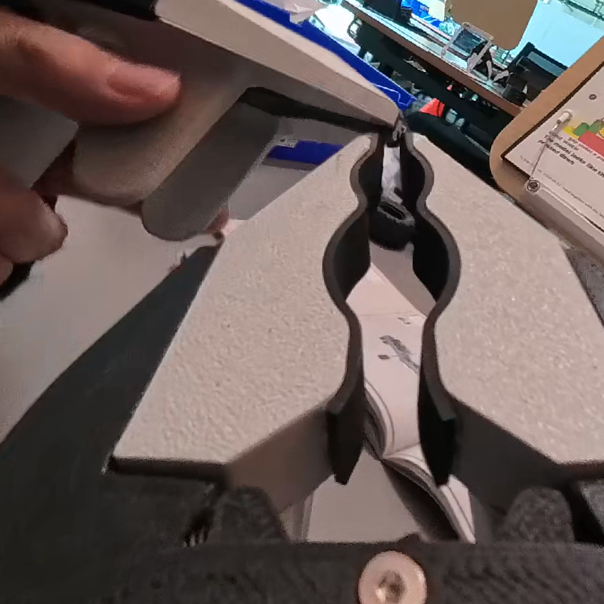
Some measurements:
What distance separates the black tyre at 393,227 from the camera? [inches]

19.2 inches

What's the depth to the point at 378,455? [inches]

11.6 inches

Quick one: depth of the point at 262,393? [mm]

76 millimeters

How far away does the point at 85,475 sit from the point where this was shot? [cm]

7.1 centimeters

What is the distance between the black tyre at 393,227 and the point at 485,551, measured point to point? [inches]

17.5 inches

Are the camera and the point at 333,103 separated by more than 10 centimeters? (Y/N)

Y

